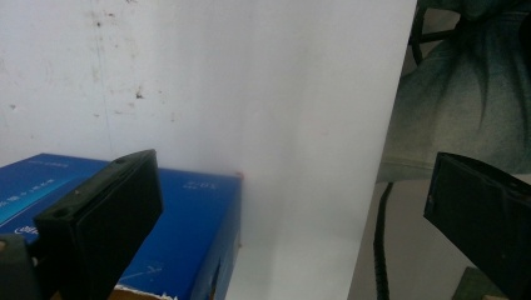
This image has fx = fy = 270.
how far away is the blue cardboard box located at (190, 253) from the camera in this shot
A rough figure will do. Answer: approximately 7in
